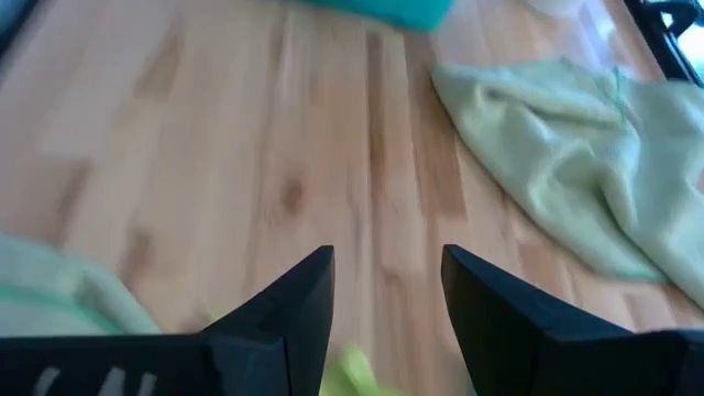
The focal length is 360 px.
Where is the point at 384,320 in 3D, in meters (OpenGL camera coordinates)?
(0.019, -0.089, -0.261)

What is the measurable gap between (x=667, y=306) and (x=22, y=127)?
557mm

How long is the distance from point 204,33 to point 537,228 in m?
0.373

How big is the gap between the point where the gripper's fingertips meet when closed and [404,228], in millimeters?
192

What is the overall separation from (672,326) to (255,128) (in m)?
0.398

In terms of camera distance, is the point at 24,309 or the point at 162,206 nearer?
the point at 24,309

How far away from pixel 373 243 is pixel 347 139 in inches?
4.05

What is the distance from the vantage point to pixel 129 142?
289 millimetres

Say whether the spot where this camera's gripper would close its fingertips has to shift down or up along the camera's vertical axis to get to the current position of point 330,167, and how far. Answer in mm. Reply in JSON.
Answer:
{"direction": "up", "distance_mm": 45}

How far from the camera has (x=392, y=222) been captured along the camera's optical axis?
0.980 feet

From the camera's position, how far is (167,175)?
28.2 cm

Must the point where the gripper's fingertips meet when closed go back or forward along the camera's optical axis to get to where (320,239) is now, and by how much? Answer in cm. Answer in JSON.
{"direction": "forward", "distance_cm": 17.2}

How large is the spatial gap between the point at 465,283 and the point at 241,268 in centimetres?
20.9

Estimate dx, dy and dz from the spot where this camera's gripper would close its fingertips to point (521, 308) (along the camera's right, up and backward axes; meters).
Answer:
(0.020, -0.002, 0.044)

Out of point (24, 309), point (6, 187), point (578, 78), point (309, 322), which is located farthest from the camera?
point (578, 78)

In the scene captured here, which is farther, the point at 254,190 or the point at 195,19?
the point at 195,19

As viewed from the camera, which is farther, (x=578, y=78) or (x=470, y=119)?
(x=578, y=78)

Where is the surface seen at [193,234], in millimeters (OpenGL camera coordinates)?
(-123, -27, -265)

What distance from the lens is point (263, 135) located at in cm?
31.5

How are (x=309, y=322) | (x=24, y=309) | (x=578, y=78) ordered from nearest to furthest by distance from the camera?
(x=309, y=322)
(x=24, y=309)
(x=578, y=78)

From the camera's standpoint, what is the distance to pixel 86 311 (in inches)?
8.17

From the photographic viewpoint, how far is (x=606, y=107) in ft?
1.280

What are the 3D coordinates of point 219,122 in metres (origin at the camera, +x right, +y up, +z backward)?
(-0.122, 0.067, -0.313)

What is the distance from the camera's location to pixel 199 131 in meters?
0.306

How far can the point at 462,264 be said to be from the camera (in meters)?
0.089

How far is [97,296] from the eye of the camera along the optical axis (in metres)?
0.216

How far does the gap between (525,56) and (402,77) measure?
17.2cm
